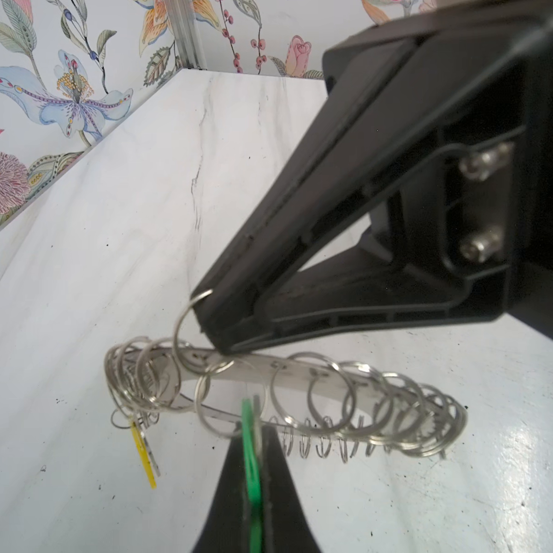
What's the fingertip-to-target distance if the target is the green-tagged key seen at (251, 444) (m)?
Looks like 0.012 m.
